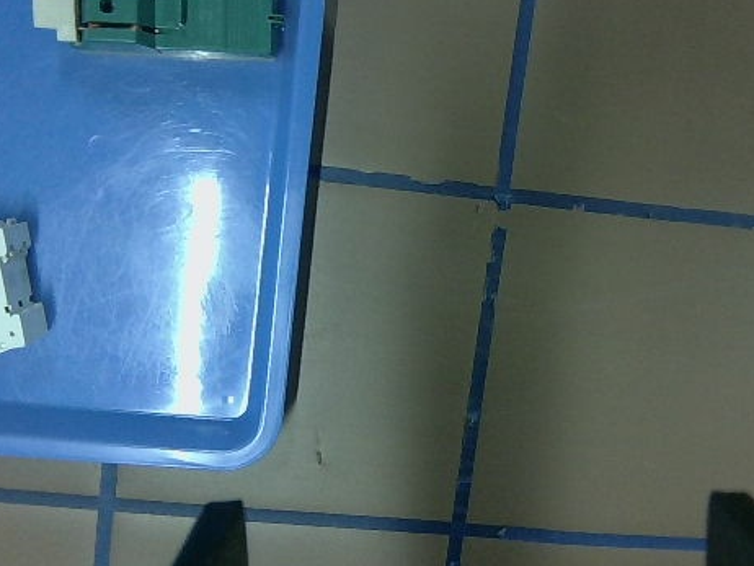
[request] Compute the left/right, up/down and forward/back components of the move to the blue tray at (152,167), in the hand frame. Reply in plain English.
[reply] 18.1 cm to the left, 6.9 cm up and 33.1 cm forward, gripper frame.
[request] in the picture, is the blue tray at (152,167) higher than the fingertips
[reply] Yes.
